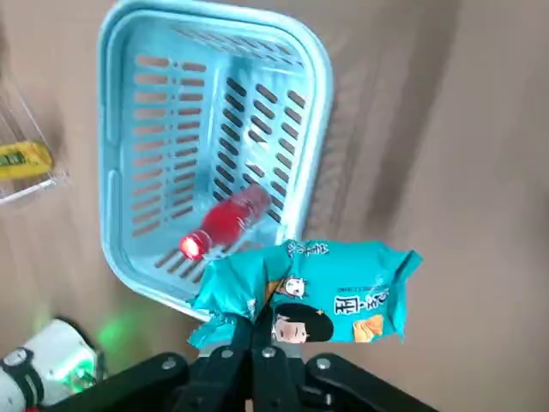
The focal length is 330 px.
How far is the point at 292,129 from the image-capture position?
0.460 m

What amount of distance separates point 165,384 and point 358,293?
0.089m

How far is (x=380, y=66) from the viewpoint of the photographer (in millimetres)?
404

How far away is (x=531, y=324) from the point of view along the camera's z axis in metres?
0.431

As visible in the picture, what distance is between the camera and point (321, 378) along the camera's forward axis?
97 mm

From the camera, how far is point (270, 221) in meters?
0.514

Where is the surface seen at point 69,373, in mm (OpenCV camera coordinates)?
(-465, 374, 741)

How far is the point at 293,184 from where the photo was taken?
29.7 centimetres

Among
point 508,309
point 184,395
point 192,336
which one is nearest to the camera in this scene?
point 184,395

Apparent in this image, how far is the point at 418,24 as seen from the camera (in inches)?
14.89

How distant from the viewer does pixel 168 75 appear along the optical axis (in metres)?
0.390

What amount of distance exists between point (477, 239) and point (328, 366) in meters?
0.404

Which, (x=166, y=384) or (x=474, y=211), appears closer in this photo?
(x=166, y=384)

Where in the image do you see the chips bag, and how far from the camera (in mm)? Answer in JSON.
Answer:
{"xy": [310, 297], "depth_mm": 150}

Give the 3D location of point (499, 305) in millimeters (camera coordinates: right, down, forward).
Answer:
(298, 131, 438)

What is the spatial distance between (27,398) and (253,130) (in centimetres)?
72.3

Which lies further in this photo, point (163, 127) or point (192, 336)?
point (163, 127)

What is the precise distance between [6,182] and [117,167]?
0.537 metres

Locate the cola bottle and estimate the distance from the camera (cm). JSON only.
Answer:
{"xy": [225, 221], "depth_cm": 39.7}
